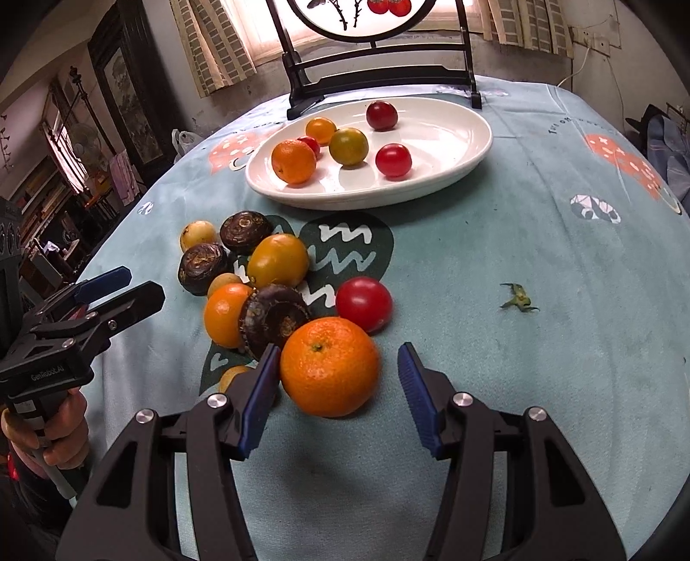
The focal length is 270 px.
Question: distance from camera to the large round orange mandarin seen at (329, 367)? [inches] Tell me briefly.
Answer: It's roughly 3.9 in from the lens.

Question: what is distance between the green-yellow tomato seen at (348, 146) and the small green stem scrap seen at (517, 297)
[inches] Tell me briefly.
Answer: 7.4 in

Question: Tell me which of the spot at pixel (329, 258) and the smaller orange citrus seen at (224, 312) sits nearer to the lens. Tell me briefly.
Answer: The smaller orange citrus seen at (224, 312) is in front.

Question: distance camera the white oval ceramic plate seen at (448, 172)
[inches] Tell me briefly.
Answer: It's 6.1 in away.

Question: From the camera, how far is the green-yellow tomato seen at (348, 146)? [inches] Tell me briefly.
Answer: Maybe 8.7 in.

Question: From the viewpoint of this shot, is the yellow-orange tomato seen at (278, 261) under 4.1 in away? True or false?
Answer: false

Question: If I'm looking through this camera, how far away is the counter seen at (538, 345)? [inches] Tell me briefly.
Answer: 4.2 in, roughly.

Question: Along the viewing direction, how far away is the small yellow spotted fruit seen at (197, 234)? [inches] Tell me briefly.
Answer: Somewhere near 8.2 in.

